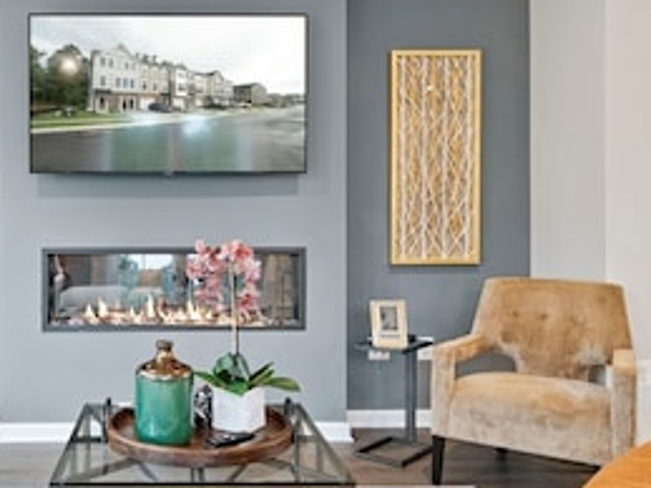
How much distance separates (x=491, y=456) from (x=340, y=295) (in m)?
1.03

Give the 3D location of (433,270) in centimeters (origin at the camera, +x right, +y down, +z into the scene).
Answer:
(55, 14, 434)

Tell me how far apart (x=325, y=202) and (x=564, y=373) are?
1347 millimetres

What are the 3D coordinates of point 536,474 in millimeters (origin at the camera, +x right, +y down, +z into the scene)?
(891, 1019, 3636)

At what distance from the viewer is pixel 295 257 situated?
3.99 meters

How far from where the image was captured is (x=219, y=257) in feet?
7.67

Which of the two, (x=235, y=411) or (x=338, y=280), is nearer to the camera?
(x=235, y=411)

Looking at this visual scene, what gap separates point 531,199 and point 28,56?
2.80m

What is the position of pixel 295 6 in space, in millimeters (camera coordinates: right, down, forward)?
(-179, -1222, 3878)

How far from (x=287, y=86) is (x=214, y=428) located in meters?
2.10

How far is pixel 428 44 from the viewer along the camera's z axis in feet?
14.1

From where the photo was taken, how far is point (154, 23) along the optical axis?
3.68 meters

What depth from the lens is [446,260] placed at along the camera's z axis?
170 inches

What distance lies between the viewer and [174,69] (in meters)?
3.72

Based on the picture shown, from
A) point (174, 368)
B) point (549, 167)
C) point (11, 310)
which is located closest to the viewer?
point (174, 368)

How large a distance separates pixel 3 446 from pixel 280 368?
145 cm

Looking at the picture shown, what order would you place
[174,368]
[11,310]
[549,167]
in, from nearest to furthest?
[174,368], [11,310], [549,167]

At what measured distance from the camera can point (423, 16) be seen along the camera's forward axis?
14.1 ft

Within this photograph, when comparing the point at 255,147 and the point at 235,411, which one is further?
the point at 255,147

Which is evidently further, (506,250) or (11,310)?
(506,250)

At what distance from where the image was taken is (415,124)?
14.0 ft

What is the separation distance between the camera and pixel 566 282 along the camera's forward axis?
3.67 metres

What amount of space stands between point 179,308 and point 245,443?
1.83 meters
